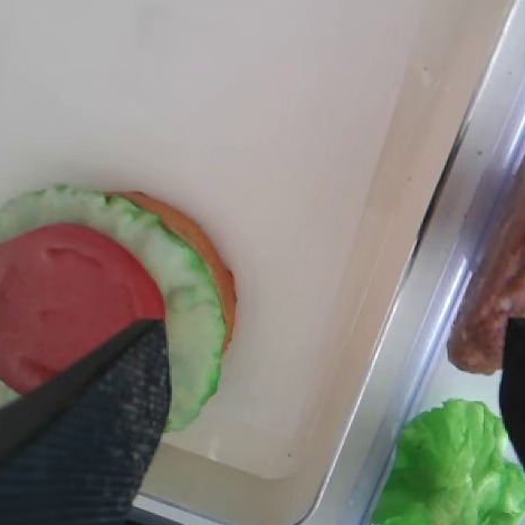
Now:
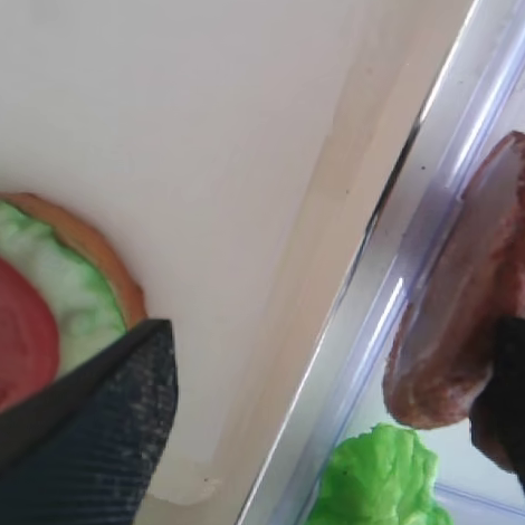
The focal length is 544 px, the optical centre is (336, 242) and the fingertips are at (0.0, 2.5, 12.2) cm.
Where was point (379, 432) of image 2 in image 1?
[450, 407]
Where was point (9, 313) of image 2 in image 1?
[125, 289]
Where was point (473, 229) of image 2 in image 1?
[519, 192]
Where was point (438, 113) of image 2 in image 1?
[490, 101]
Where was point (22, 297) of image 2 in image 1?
[136, 276]
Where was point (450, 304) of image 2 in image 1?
[495, 250]
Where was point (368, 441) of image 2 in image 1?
[440, 415]
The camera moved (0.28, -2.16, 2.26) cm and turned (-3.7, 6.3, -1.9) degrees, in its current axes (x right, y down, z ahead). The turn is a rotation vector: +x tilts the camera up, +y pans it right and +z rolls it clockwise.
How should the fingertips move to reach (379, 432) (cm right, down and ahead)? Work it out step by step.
Same point in image 1: (450, 407)
Lens distortion: small
With the camera's turn undone = (450, 407) rotated by (3.7, -6.3, 1.9) degrees = (383, 370)
Shift in y = 370 − 432 = -62 px
Pixels from centre = 370 − 242 = 128 px
Depth = (focal length × move down − pixels from centre × move ahead) / shift = (544 × (-2.16) − 128 × 2.26) / (-62) = (-1175.04 − 289.28) / (-62) = -1464.32 / (-62) = 23.6 cm
Right of the camera = (x − centre x) × depth / focal length = (379 − 336) × 23.6 / 544 = 1.9 cm
Down from the camera = (y − centre y) × depth / focal length = (432 − 242) × 23.6 / 544 = 8.2 cm
From the fingertips = (right, down, depth) − fingertips = (1.9, 8.2, 23.6) − (0.0, 2.5, 12.2) = (1.9, 5.7, 11.4) cm
Is that point where the fingertips would close? no
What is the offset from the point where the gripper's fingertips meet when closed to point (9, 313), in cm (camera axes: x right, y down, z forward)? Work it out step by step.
Same point in image 1: (125, 289)
Lens distortion: small
With the camera's turn undone = (125, 289) rotated by (3.7, -6.3, 1.9) degrees = (53, 247)
Shift in y = 247 − 313 = -66 px
Pixels from centre = 247 − 242 = 5 px
Depth = (focal length × move down − pixels from centre × move ahead) / shift = (544 × (-2.16) − 5 × 2.26) / (-66) = (-1175.04 − 11.3) / (-66) = -1186.34 / (-66) = 18.0 cm
Right of the camera = (x − centre x) × depth / focal length = (9 − 336) × 18.0 / 544 = -10.8 cm
Down from the camera = (y − centre y) × depth / focal length = (313 − 242) × 18.0 / 544 = 2.3 cm
From the fingertips = (right, down, depth) − fingertips = (-10.8, 2.3, 18.0) − (0.0, 2.5, 12.2) = (-10.8, -0.2, 5.8) cm
Is that point where the fingertips would close? no
